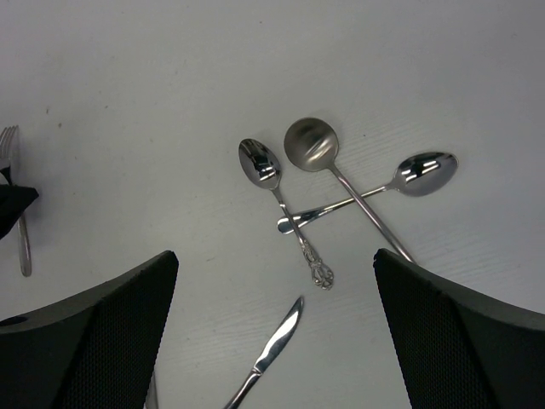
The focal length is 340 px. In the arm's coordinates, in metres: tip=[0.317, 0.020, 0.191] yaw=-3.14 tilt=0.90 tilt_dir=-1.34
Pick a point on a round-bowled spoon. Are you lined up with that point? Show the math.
Round-bowled spoon: at (311, 142)
Where the gripper would land if it went straight down: (330, 227)
Offset right in the image: about -0.014 m
Offset up in the image: about 0.077 m
Image right, in the arm's axes = (cos(yaw), sin(yaw)) = (cos(-3.14), sin(-3.14)) = (-1.000, -0.002)
Image up, in the arm's axes = (-sin(yaw), cos(yaw)) = (0.002, -1.000)
Move = offset right * image right + offset up * image up = -0.014 * (-1.000, -0.002) + 0.077 * (0.002, -1.000) = (0.014, -0.077) m
Target = tip + move = (0.317, 0.020) + (0.014, -0.077) = (0.331, -0.057) m
Length of the move = sqrt(0.014^2 + (-0.077)^2) = 0.078 m
Lined up (within 0.02 m)? 0.078 >= 0.02, so no
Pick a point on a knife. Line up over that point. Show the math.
Knife: at (283, 334)
Where the gripper would land if it went straight down: (330, 227)
Offset right in the image: about -0.048 m
Offset up in the image: about -0.109 m
Image right, in the arm's axes = (cos(yaw), sin(yaw)) = (cos(-3.14), sin(-3.14)) = (-1.000, -0.002)
Image up, in the arm's axes = (-sin(yaw), cos(yaw)) = (0.002, -1.000)
Move = offset right * image right + offset up * image up = -0.048 * (-1.000, -0.002) + (-0.109) * (0.002, -1.000) = (0.048, 0.109) m
Target = tip + move = (0.317, 0.020) + (0.048, 0.109) = (0.365, 0.129) m
Length of the move = sqrt(0.048^2 + 0.109^2) = 0.119 m
Lined up already (within 0.02 m)? 0.119 >= 0.02, so no
